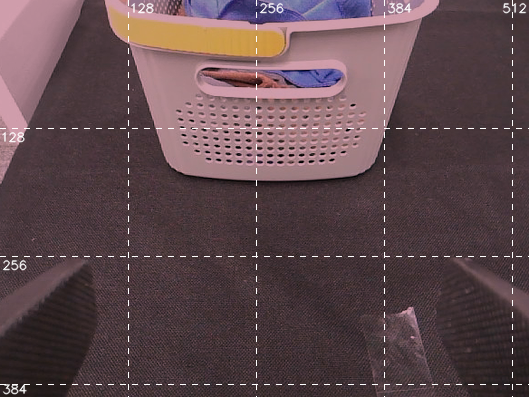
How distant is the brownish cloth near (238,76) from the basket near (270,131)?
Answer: My estimate is 6.0 cm.
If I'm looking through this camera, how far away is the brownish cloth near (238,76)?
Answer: Around 40.9 cm.
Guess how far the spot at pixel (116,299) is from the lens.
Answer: It's 41.9 cm away.
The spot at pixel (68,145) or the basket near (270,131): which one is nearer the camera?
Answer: The basket near (270,131) is the nearer one.
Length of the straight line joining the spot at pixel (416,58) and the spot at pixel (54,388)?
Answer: That's roughly 60.1 cm.
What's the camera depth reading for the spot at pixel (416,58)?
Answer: 63.5 cm or so.
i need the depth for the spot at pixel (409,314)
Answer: 41.3 cm, roughly.
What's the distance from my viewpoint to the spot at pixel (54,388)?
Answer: The depth is 11.1 cm.
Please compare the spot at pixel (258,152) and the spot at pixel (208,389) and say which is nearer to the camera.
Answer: Pretty sure it's the spot at pixel (208,389).
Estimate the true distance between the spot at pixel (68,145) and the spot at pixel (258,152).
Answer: Approximately 19.1 cm.
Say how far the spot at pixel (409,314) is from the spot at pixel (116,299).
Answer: Close to 22.1 cm.
